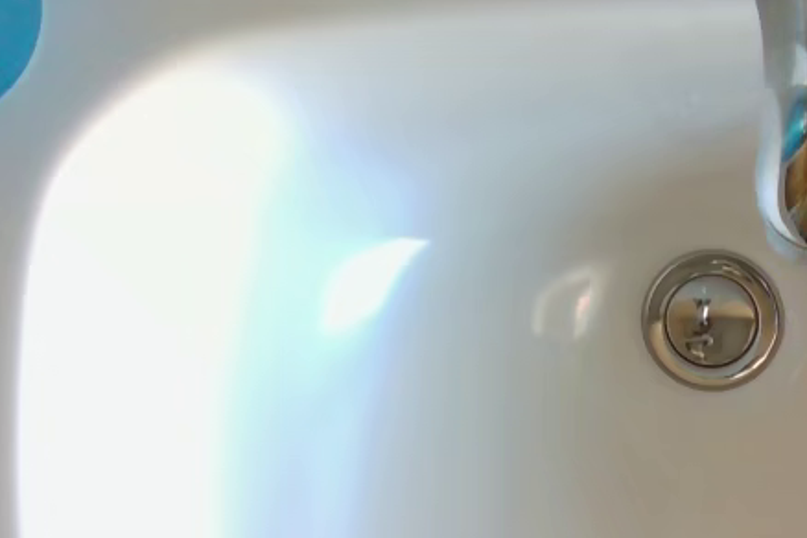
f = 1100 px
Jaw opening for the drain at pixel [712, 319] in cm? 5.3
